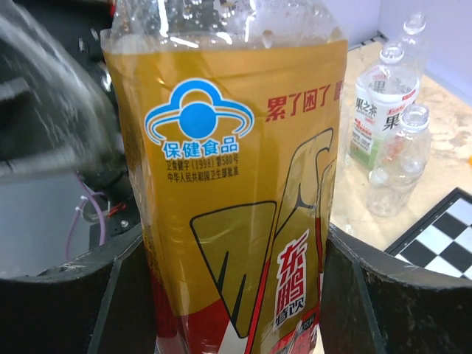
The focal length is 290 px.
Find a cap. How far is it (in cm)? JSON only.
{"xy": [415, 117], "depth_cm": 34.1}
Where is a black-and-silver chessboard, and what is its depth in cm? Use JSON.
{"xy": [436, 245], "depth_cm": 42.0}
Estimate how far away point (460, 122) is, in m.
0.570
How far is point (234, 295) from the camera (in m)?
0.078
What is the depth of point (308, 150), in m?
0.074
